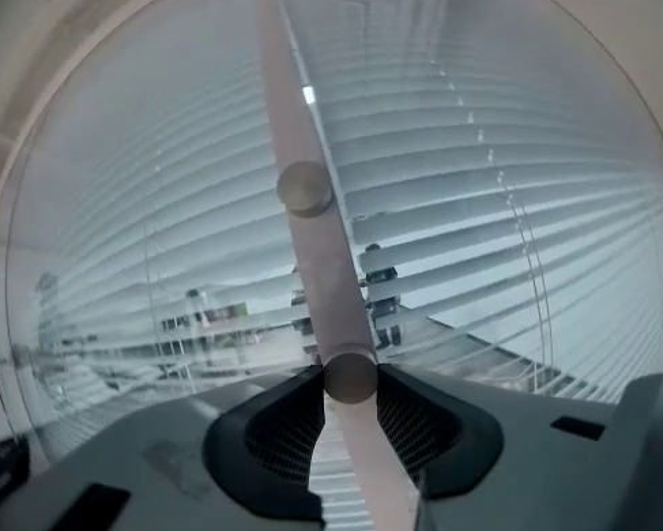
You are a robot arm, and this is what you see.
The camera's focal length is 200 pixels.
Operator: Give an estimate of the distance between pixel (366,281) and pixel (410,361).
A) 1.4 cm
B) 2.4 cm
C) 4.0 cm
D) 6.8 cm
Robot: D) 6.8 cm
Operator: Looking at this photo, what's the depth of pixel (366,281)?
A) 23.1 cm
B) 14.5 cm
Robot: B) 14.5 cm
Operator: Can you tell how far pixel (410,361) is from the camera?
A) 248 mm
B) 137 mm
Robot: B) 137 mm
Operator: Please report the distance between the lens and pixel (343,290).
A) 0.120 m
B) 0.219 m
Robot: A) 0.120 m
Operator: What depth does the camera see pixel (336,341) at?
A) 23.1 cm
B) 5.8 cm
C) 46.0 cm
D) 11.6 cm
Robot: D) 11.6 cm
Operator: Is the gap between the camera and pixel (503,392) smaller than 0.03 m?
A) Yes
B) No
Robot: B) No
